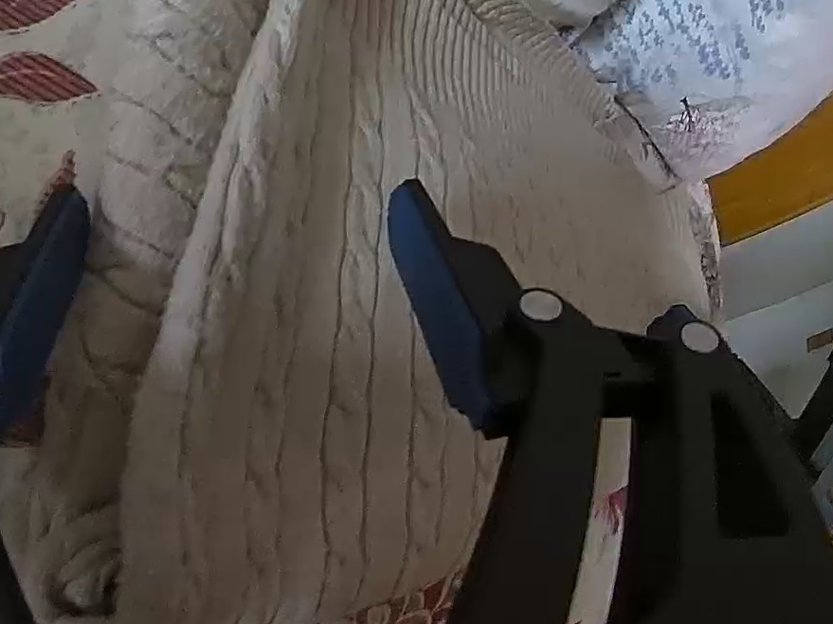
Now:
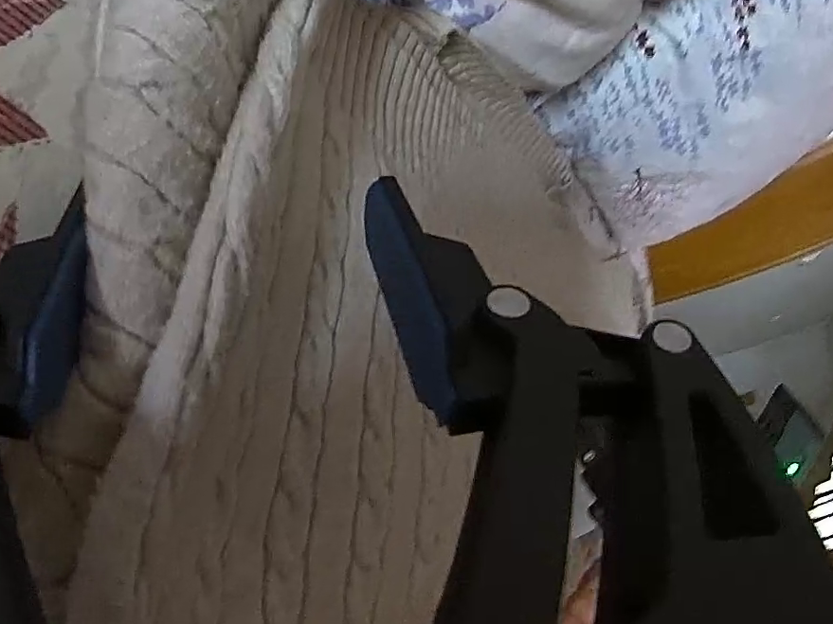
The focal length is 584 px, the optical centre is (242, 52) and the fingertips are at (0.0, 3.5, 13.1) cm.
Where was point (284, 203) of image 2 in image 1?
[312, 128]
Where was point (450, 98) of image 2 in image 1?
[480, 35]
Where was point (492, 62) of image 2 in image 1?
out of view
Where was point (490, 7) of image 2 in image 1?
out of view
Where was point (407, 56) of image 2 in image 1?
out of view
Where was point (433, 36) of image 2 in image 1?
out of view
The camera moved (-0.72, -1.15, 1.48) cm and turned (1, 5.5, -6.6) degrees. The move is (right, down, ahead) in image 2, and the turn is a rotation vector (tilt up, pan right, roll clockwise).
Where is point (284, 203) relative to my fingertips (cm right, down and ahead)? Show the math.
Match in image 1: (312, 128)
Lens distortion: small
Without the rotation = (312, 128) rotated by (-1, -5.5, 6.6) degrees = (246, 142)
Parallax in y = 142 − 203 = -61 px
Pixels from centre = 142 − 52 = 90 px
Depth = (focal length × move down − pixels from centre × move ahead) ÷ parallax = (584 × (-1.15) − 90 × 1.48) ÷ (-61) = (-671.6 − 133.2) ÷ (-61) = -804.8 ÷ (-61) = 13.2 cm
Right of the camera = (x − centre x) × depth ÷ focal length = (284 − 242) × 13.2 ÷ 584 = 0.9 cm
Down from the camera = (y − centre y) × depth ÷ focal length = (203 − 52) × 13.2 ÷ 584 = 3.4 cm
Offset = (right, down, depth) − fingertips = (0.9, 3.4, 13.2) − (0.0, 3.5, 13.1) = (0.9, -0.1, 0.1) cm
Is that point where the fingertips would close? yes
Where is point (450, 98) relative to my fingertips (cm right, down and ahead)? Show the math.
Match in image 1: (480, 35)
Lens distortion: too large to triangulate
Depth ≈ 24.1 cm
Right of the camera ≈ 9.0 cm
Down from the camera ≈ 2.0 cm
Offset = (right, down, depth) − fingertips = (9.0, 2.0, 24.1) − (0.0, 3.5, 13.1) = (9.0, -1.5, 11.0) cm
Is that point where the fingertips would close? no
